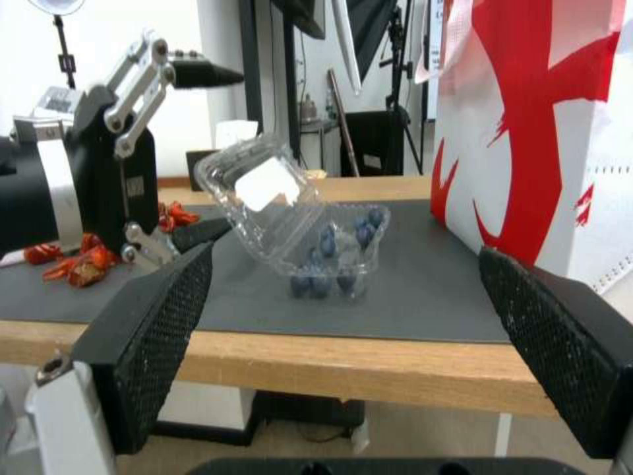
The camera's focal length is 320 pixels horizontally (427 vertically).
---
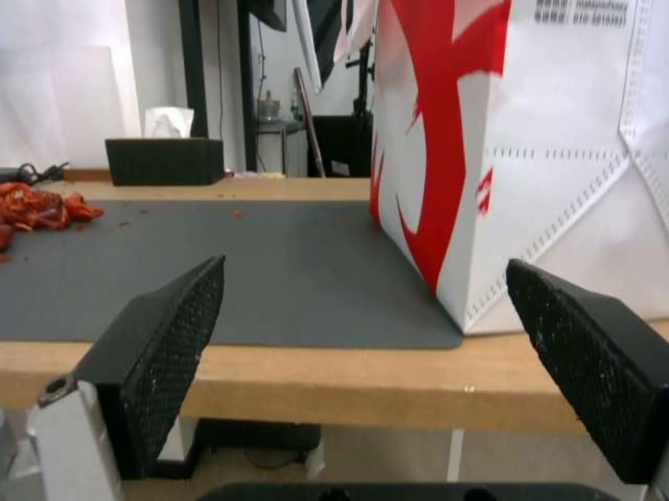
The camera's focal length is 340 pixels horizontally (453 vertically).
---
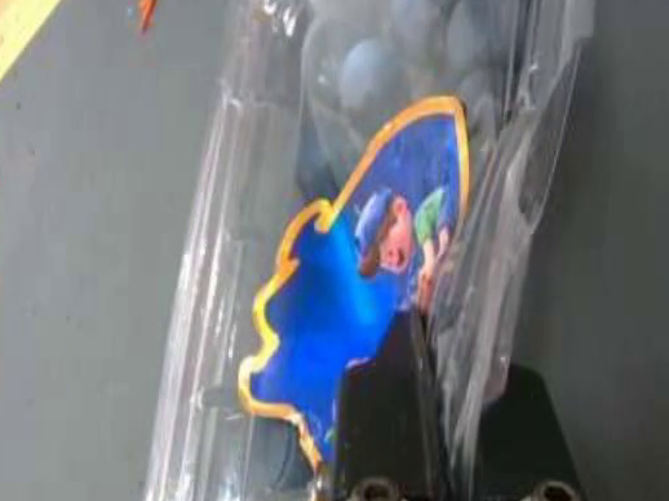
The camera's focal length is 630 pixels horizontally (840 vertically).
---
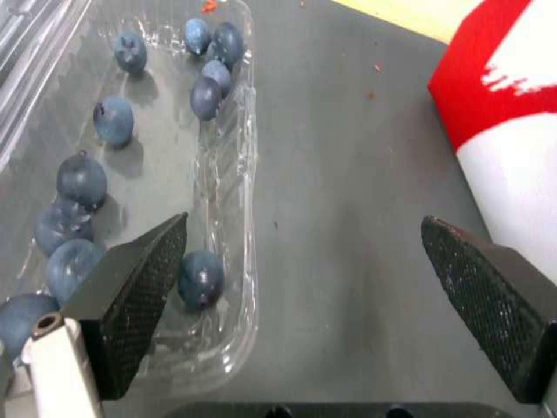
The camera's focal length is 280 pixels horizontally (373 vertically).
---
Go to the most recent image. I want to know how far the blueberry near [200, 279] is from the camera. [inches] 5.1 in.
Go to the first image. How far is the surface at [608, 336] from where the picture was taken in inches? 2.8 in.
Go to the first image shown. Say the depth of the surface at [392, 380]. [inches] 8.6 in.
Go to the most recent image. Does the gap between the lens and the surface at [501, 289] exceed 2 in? Yes.
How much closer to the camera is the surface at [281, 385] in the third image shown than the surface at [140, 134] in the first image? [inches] 2.3 in.
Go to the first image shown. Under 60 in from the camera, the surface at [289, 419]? Yes.
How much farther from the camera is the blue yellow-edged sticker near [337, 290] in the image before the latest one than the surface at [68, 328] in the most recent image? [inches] 3.4 in.
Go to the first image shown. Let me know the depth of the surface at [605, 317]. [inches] 3.0 in.
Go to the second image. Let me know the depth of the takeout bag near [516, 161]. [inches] 7.8 in.
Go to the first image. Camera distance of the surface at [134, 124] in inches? 8.0 in.
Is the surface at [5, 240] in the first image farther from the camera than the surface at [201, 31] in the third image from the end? No.
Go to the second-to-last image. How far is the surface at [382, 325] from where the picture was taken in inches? 5.6 in.
